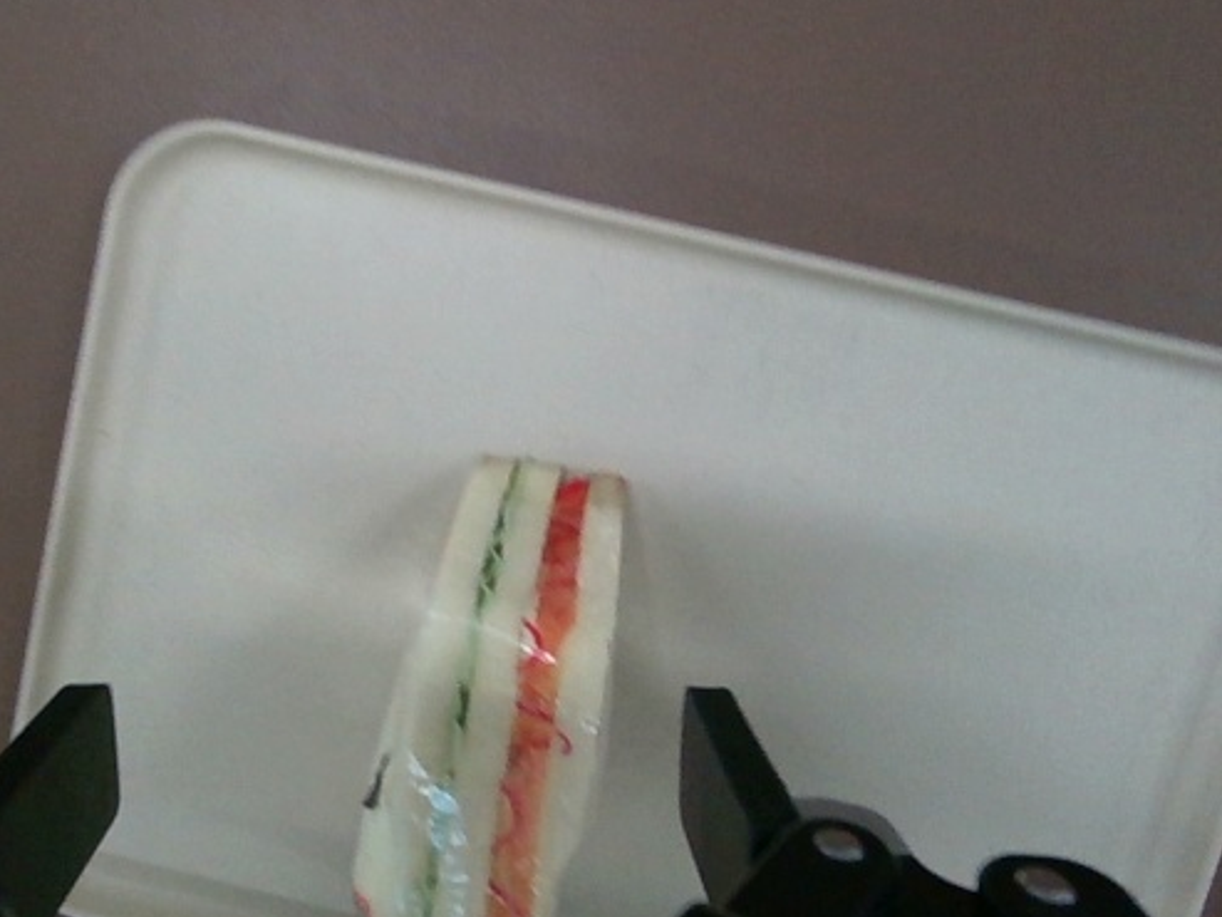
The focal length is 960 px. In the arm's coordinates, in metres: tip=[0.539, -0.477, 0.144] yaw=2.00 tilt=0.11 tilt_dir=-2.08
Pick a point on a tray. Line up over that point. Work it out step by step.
Tray: pixel (866, 429)
Spot straight below the gripper: (453, 561)
Gap right in the picture: about 0.123 m
Gap up in the picture: about 0.029 m
Picture right, in the arm's axes = (cos(yaw), sin(yaw)) = (cos(2.00), sin(2.00)) = (-0.416, 0.909)
Picture up, in the arm's axes = (-sin(yaw), cos(yaw)) = (-0.909, -0.416)
Move = gap right * picture right + gap up * picture up = 0.123 * (-0.416, 0.909) + 0.029 * (-0.909, -0.416) = (-0.078, 0.100) m
Goal = tip + move = (0.539, -0.477) + (-0.078, 0.100) = (0.461, -0.377) m
Length of the move = sqrt((-0.078)^2 + 0.100^2) = 0.127 m
Lined up already (within 0.02 m)? 0.127 >= 0.02, so no
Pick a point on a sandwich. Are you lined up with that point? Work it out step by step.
Sandwich: pixel (511, 712)
Spot straight below the gripper: (453, 561)
Gap right in the picture: about 0.015 m
Gap up in the picture: about -0.031 m
Picture right, in the arm's axes = (cos(yaw), sin(yaw)) = (cos(2.00), sin(2.00)) = (-0.416, 0.909)
Picture up, in the arm's axes = (-sin(yaw), cos(yaw)) = (-0.909, -0.416)
Move = gap right * picture right + gap up * picture up = 0.015 * (-0.416, 0.909) + (-0.031) * (-0.909, -0.416) = (0.022, 0.027) m
Goal = tip + move = (0.539, -0.477) + (0.022, 0.027) = (0.561, -0.450) m
Length of the move = sqrt(0.022^2 + 0.027^2) = 0.035 m
Lined up (within 0.02 m)? 0.035 >= 0.02, so no
